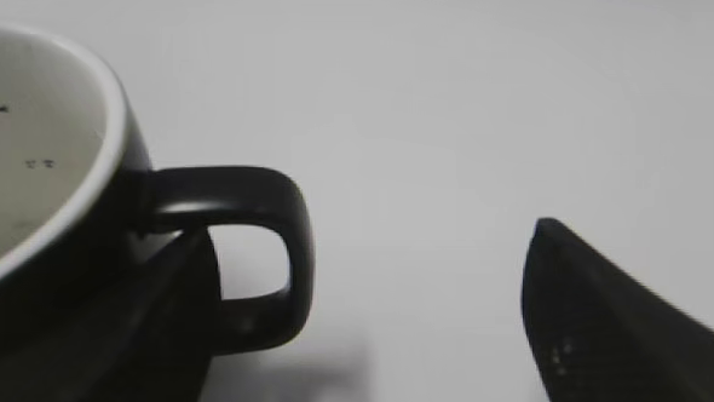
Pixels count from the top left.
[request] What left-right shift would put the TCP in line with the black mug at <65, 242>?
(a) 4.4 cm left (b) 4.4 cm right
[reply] (a) 4.4 cm left
